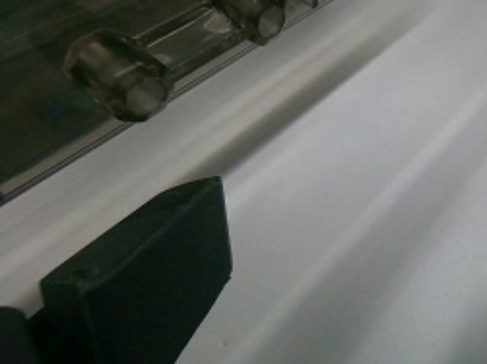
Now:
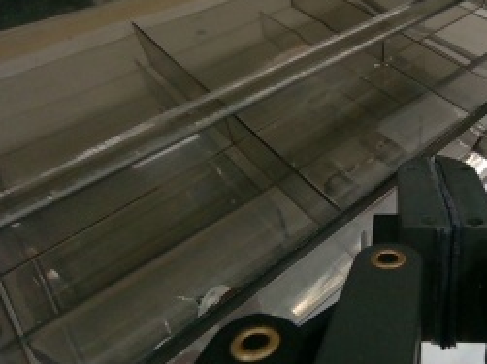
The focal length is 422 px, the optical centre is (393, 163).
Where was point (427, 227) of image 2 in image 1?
on the gripper
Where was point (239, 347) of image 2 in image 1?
on the gripper
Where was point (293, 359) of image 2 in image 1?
on the gripper
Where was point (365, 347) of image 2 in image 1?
on the gripper
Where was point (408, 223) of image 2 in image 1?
on the gripper
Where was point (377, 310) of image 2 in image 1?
on the gripper
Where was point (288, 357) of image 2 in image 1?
on the gripper
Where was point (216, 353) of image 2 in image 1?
on the gripper
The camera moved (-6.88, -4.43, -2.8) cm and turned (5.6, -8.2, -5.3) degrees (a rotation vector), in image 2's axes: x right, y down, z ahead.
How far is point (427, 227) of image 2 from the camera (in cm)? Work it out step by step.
Same point in image 1: it moves with the camera, so can't triangulate
Estimated depth ≈ 7.9 cm
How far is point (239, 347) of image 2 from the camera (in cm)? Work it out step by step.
Same point in image 1: it moves with the camera, so can't triangulate
Estimated depth ≈ 5.5 cm
